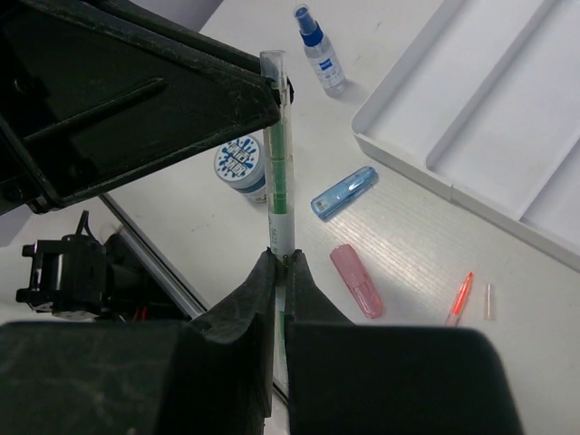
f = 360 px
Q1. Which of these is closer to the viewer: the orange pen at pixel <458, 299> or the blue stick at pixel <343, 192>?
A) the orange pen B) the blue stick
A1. A

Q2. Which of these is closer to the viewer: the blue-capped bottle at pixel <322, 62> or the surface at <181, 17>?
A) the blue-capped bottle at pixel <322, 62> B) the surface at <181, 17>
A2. A

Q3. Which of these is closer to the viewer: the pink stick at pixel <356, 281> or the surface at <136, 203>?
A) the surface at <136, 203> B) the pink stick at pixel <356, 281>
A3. B

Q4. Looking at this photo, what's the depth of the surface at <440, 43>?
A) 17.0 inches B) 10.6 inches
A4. A

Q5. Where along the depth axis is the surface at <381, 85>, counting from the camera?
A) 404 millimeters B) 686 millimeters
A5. A

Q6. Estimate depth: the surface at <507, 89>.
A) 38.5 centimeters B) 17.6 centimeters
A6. A

